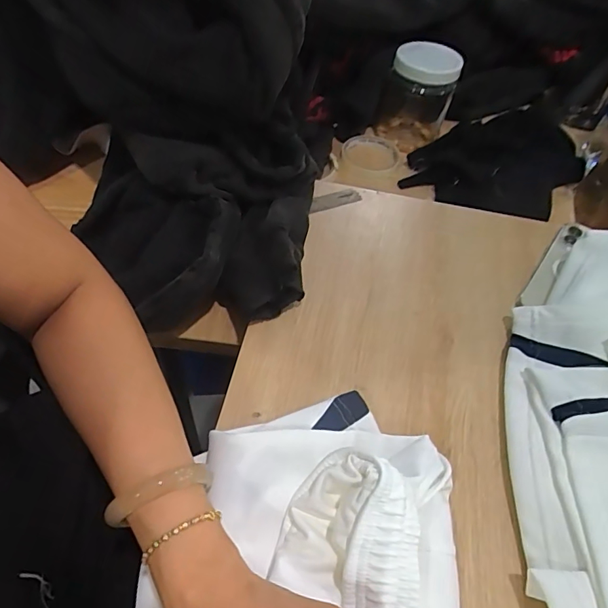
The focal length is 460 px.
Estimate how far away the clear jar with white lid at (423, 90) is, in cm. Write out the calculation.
Edges: (439, 43), (400, 151)
Real size ≈ 16.8 cm
Apparent size = √((439 − 400)² + (151 − 43)²) = 115 px
Depth = focal length × real size ÷ apparent size = 460 × 16.8 ÷ 115 = 67.2 cm
